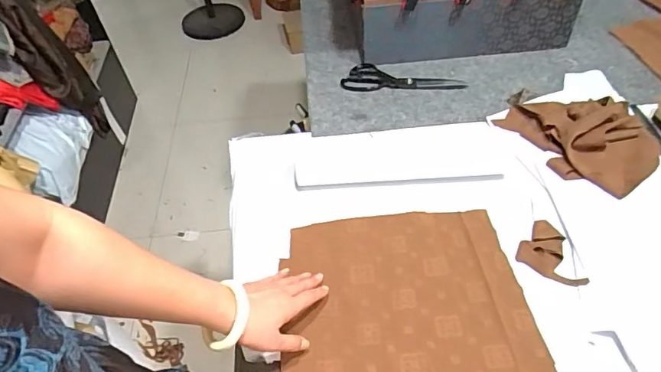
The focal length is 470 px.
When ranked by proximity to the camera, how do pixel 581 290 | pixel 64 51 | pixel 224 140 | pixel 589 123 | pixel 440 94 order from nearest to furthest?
pixel 581 290, pixel 589 123, pixel 440 94, pixel 64 51, pixel 224 140

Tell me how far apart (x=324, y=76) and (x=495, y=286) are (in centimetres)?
57.6

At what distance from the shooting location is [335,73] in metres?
1.03

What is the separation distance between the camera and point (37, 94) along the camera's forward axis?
138.3 cm

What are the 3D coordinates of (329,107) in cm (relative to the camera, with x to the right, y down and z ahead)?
(-0.2, -16.0, 95.1)

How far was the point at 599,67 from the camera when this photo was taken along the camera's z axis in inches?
39.57

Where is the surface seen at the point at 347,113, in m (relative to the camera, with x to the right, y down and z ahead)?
(0.035, -0.146, 0.944)

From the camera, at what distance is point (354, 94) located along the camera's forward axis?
986 millimetres

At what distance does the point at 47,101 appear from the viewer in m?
1.42

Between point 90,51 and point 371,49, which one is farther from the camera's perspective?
point 90,51

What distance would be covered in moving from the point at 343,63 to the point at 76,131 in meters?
1.00

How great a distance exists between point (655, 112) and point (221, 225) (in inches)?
55.45

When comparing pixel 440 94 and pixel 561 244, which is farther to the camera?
pixel 440 94

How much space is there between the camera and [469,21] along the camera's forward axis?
3.255ft

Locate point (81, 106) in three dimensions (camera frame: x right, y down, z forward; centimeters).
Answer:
(-78.8, -25.1, 147.9)

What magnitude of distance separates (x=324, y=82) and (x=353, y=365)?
0.61 metres

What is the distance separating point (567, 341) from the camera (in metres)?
0.63

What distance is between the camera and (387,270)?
71.4 centimetres

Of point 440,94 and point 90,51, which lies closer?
point 440,94

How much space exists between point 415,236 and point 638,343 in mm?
325

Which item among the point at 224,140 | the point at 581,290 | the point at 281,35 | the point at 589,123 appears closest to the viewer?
the point at 581,290

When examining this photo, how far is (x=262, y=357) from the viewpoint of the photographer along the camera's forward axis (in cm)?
63.8

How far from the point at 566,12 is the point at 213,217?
1368 mm
